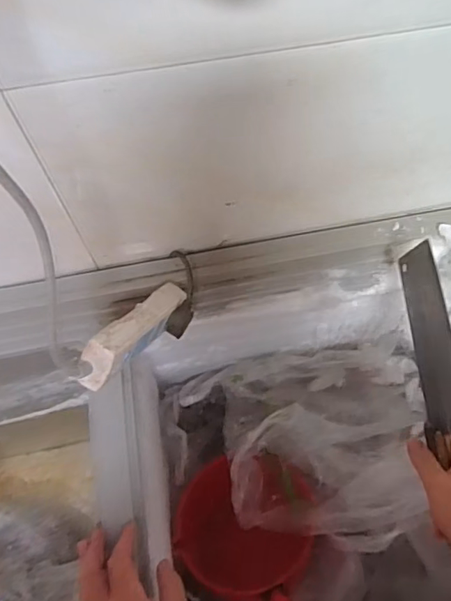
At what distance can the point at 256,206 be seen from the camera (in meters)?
0.610

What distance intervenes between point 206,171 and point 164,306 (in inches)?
6.17

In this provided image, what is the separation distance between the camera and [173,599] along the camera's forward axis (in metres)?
0.542

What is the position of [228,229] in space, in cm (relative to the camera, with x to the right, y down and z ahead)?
(0.5, -9.0, 64.0)

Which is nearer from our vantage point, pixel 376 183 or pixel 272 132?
pixel 272 132

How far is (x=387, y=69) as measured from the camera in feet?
1.516

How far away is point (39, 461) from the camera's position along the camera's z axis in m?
1.170

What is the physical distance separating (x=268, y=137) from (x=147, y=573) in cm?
45.2

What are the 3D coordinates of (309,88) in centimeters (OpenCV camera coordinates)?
(7.7, -19.3, 45.9)

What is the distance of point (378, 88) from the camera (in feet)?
1.601

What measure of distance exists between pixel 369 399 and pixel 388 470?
107 millimetres

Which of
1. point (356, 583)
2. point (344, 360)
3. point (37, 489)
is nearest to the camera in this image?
point (356, 583)

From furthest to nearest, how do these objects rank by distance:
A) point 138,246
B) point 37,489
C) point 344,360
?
point 37,489, point 344,360, point 138,246

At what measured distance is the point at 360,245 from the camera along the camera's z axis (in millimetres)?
681

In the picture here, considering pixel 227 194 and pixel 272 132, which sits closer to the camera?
pixel 272 132

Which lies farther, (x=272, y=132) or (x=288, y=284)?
(x=288, y=284)

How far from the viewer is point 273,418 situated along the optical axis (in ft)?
2.584

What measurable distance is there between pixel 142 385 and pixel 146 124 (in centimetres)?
38.9

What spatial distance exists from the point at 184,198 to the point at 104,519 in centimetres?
34.7

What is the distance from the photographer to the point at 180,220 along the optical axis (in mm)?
625

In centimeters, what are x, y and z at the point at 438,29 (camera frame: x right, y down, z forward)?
(18.1, -23.0, 41.8)

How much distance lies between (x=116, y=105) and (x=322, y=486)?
589mm

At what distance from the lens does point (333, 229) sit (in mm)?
675
